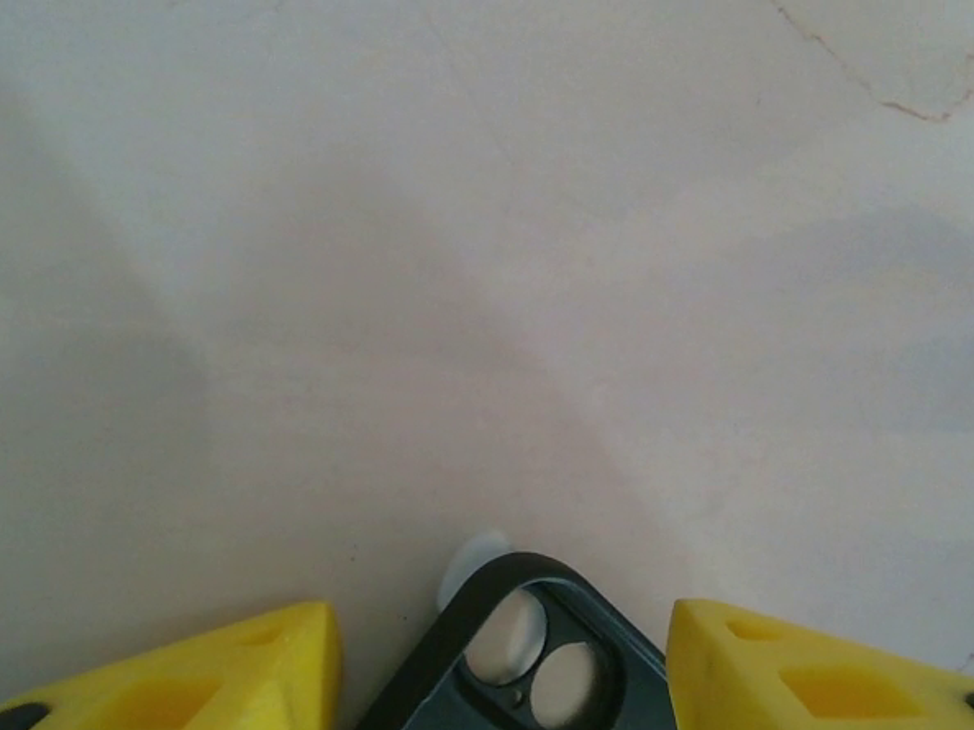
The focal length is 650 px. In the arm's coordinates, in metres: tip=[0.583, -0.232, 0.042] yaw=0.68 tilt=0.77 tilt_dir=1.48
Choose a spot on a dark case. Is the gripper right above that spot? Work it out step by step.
Dark case: pixel (525, 706)
Spot straight below the gripper: (476, 621)
Offset right in the picture ≈ 0.015 m
Offset up in the picture ≈ -0.018 m
Picture right, in the arm's axes = (cos(yaw), sin(yaw)) = (cos(0.68), sin(0.68)) = (0.778, 0.629)
Picture up, in the arm's axes = (-sin(yaw), cos(yaw)) = (-0.629, 0.778)
Move = offset right × picture right + offset up × picture up = 0.015 × (0.778, 0.629) + (-0.018) × (-0.629, 0.778) = (0.023, -0.005) m
New position = tip + move = (0.583, -0.232) + (0.023, -0.005) = (0.606, -0.237) m
Length of the move = √(0.023² + (-0.005)²) = 0.024 m
Lined up (within 0.02 m)? 0.024 ≥ 0.02, so no
